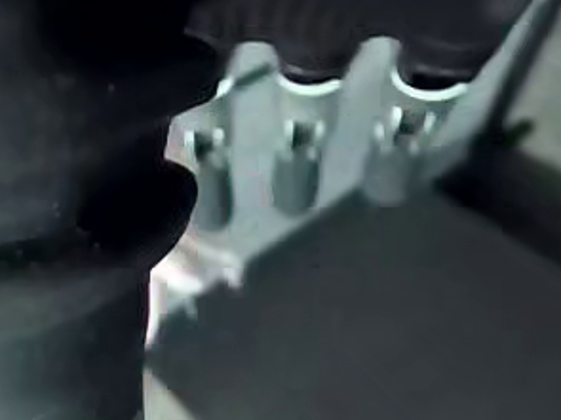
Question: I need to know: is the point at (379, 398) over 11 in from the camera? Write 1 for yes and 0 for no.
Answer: 1

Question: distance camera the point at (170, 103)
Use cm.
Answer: about 5.9 cm

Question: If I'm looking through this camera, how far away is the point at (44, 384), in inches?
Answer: about 2.3 in

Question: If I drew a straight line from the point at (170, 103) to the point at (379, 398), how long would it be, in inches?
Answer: about 19.7 in

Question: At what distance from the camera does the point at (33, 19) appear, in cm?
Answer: about 4.6 cm

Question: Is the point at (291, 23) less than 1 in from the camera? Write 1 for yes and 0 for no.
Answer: 0

